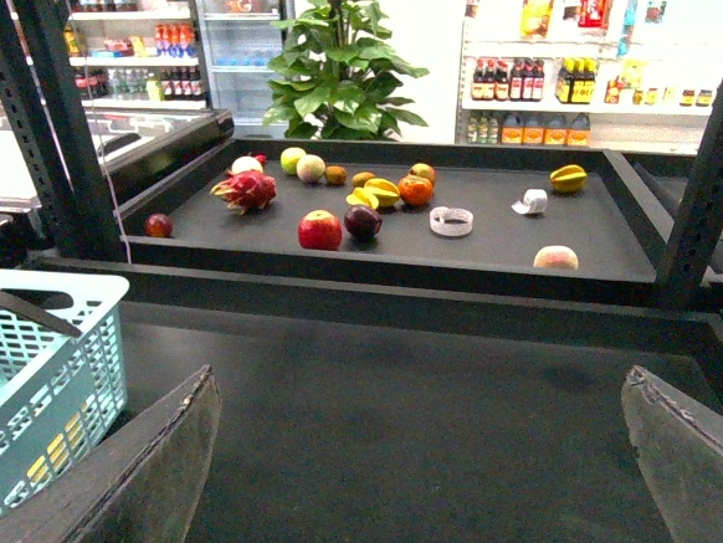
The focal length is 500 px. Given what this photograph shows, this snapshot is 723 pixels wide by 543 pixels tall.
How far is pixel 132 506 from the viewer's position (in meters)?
0.071

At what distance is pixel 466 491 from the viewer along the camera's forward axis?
569mm

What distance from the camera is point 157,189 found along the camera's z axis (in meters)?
1.192

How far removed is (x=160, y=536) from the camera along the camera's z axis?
0.079 meters

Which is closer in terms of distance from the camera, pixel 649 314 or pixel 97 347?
pixel 97 347

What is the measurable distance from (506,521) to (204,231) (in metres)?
0.883

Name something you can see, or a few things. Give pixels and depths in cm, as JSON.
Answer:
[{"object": "basket", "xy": [34, 373], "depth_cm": 46.3}]

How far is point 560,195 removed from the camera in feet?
4.178

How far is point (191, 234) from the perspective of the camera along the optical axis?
1138 millimetres

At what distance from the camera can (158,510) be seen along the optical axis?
77 millimetres

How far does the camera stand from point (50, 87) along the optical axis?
79.8 centimetres

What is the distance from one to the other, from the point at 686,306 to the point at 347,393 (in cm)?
53.5

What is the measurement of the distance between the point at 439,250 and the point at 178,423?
3.279ft

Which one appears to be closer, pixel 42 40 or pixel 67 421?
pixel 67 421

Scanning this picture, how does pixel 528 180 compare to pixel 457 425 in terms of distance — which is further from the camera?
pixel 528 180

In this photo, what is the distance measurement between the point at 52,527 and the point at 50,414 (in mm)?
537

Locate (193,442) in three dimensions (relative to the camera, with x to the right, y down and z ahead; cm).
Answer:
(-2.9, 3.0, 8.7)

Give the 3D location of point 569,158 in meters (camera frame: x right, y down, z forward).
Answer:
(0.605, -0.328, 1.419)
